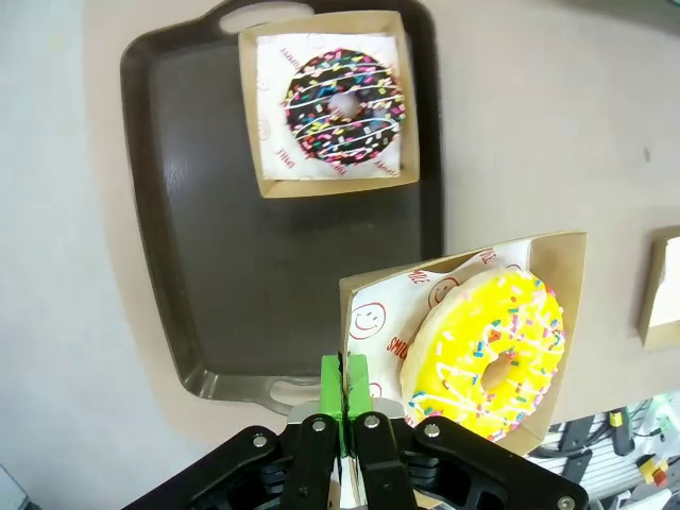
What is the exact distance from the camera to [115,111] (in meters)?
0.328

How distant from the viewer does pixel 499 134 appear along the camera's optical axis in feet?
1.055

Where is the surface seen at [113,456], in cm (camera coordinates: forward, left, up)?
(51.6, 38.6, -33.5)

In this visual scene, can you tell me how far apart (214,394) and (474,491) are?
0.385 meters

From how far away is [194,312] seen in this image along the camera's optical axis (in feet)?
1.299

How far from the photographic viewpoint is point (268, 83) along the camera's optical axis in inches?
11.39

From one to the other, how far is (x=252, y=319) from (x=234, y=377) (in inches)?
3.26

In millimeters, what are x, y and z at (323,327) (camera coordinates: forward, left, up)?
(391, 16, -69)

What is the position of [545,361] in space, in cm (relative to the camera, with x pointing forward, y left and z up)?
(16.8, -10.3, -5.1)

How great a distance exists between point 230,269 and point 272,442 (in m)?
0.301

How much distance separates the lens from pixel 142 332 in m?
0.411

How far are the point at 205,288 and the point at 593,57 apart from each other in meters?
0.468

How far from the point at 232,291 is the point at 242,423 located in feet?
0.609

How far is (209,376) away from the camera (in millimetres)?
418

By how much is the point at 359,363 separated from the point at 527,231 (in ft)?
0.956

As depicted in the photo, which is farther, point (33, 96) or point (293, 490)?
point (33, 96)

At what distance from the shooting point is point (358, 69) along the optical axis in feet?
0.883

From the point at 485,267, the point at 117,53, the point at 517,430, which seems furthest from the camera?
the point at 117,53

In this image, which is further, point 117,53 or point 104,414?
point 104,414

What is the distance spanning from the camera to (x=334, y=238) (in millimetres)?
358

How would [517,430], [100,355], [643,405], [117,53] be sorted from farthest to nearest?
1. [643,405]
2. [100,355]
3. [117,53]
4. [517,430]

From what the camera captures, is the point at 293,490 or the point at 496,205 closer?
the point at 293,490

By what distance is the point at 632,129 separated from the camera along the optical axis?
0.306 meters
